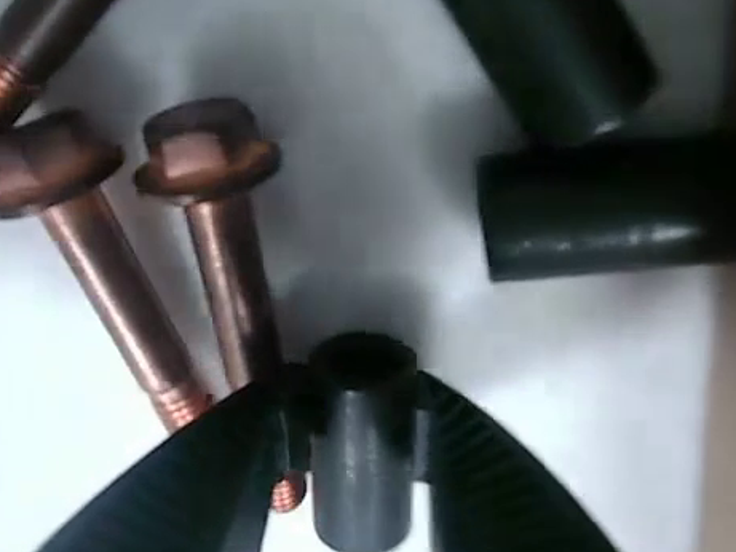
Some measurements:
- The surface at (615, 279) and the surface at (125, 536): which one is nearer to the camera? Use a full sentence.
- Between the surface at (615, 279) and the surface at (125, 536), the one that comes first in depth is the surface at (125, 536).
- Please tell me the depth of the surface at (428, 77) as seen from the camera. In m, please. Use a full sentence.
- From where the picture was taken, the surface at (428, 77) is about 0.114 m away.
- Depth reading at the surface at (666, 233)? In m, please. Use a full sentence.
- Seen from the camera, the surface at (666, 233) lies at a depth of 0.111 m.
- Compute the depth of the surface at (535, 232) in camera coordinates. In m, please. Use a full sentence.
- The surface at (535, 232) has a depth from the camera of 0.113 m.
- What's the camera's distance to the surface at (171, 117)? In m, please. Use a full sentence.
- The camera is separated from the surface at (171, 117) by 0.104 m.
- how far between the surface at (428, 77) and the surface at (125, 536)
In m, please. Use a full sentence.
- distance from the surface at (428, 77) to the surface at (125, 536) is roughly 0.079 m
